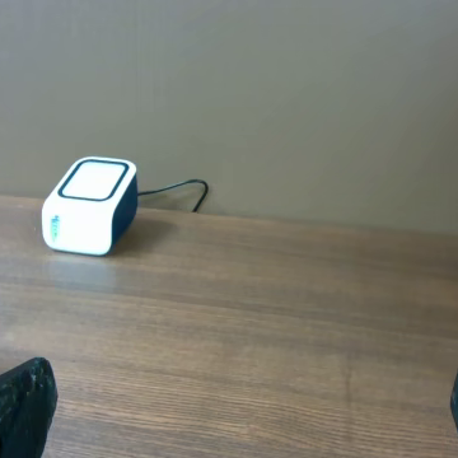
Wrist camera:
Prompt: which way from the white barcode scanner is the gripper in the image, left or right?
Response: right

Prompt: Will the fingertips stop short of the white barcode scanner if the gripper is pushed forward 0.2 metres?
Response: Yes

